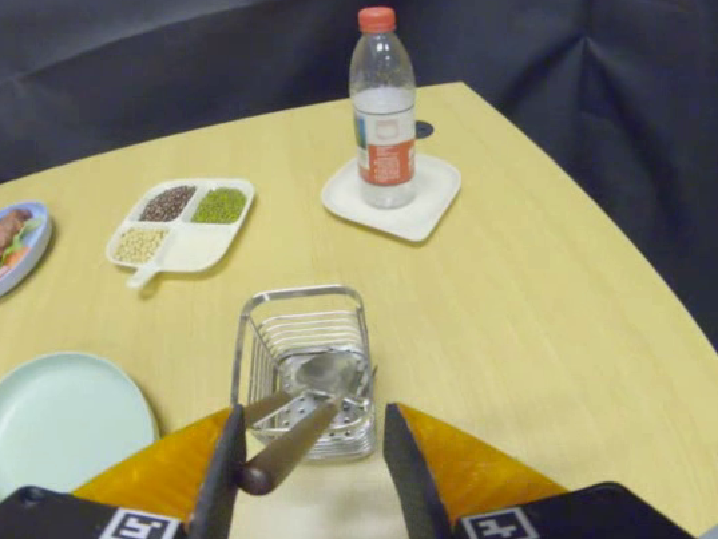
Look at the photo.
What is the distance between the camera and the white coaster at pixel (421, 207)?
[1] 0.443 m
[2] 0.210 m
1
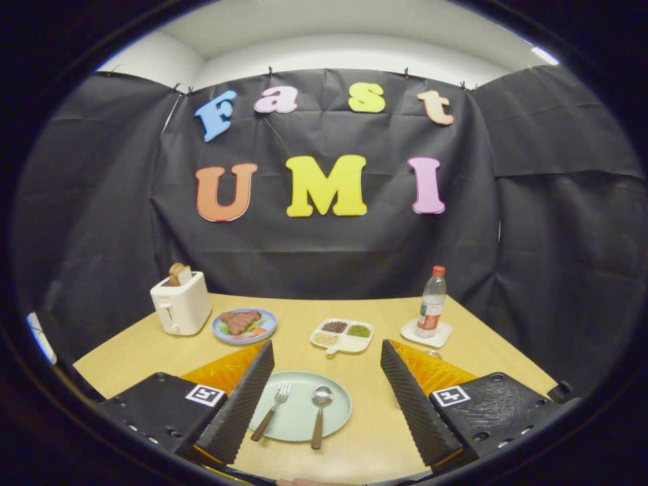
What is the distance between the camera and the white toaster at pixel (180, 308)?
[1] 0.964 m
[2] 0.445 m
2
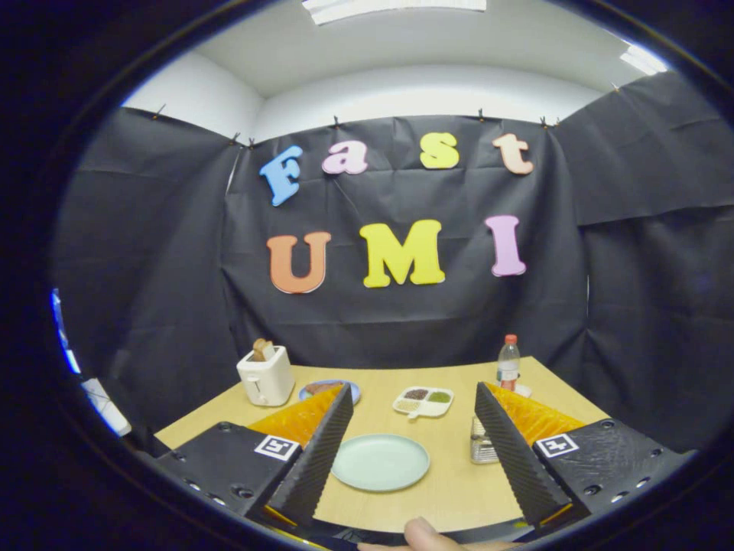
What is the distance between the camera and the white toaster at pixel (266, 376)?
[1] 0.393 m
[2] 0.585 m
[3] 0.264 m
2
